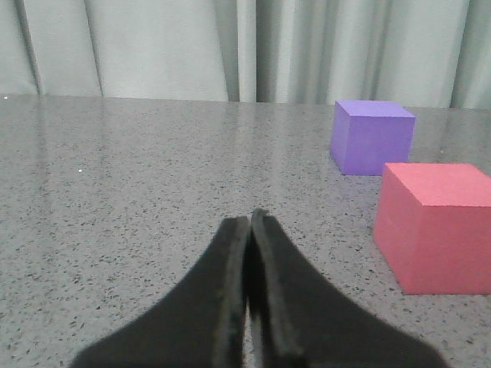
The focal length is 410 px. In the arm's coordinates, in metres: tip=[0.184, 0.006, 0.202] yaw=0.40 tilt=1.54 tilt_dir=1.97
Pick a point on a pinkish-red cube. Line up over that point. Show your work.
Pinkish-red cube: at (445, 225)
Spot straight below the gripper: below the image
Gap right in the image ≈ 0.111 m
Gap up in the image ≈ 0.098 m
Image right, in the arm's axes = (cos(yaw), sin(yaw)) = (cos(0.40), sin(0.40)) = (0.921, 0.389)
Image up, in the arm's axes = (-sin(yaw), cos(yaw)) = (-0.389, 0.921)
Move = gap right · image right + gap up · image up = 0.111 · (0.921, 0.389) + 0.098 · (-0.389, 0.921) = (0.064, 0.133) m
Target = tip + move = (0.184, 0.006) + (0.064, 0.133) = (0.248, 0.139) m
Distance to move = √(0.064² + 0.133²) = 0.148 m
Lined up before moving (within 0.02 m)? 0.148 ≥ 0.02, so no
